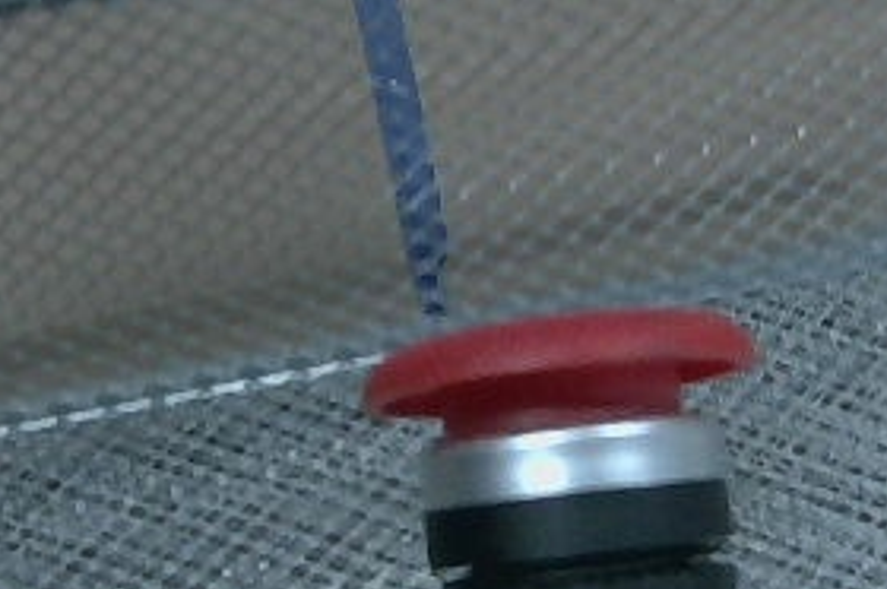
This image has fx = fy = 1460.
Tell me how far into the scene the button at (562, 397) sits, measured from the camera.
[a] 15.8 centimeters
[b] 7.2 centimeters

[a] 15.8 centimeters

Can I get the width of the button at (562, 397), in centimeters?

1.2 centimeters

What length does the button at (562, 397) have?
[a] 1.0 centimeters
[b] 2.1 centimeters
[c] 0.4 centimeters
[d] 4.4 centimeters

[d] 4.4 centimeters

